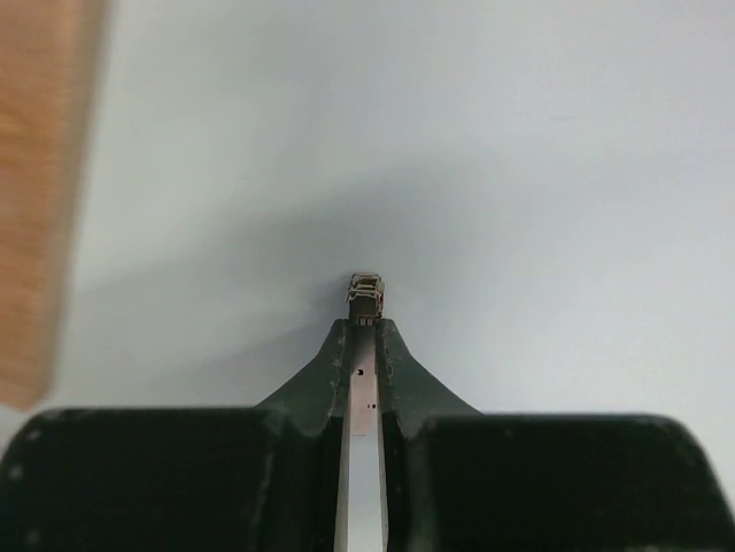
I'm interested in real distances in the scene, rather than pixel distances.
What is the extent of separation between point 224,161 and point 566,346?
0.126 m

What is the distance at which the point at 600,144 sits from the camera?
12.3 cm

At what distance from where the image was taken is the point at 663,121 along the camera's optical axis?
0.391ft

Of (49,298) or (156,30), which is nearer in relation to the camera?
(156,30)

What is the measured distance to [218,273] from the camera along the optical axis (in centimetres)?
15.2

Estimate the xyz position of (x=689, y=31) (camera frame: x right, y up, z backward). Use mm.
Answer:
(79, 61, -110)

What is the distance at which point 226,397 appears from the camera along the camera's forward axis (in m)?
0.176

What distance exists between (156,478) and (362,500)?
0.181m

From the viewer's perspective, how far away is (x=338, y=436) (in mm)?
92

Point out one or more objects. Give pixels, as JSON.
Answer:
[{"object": "small clear plug", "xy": [365, 291]}]

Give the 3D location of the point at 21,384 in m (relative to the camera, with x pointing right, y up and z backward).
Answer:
(-0.137, -0.041, -0.174)

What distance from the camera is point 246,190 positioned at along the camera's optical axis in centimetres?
13.9

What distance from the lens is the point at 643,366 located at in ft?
0.498

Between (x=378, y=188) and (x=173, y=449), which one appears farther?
(x=378, y=188)

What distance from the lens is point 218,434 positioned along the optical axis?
3.4 centimetres

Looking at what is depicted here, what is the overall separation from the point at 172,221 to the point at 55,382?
9.3 centimetres

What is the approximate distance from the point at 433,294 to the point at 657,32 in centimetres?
9.2

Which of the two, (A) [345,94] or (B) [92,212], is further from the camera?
(B) [92,212]
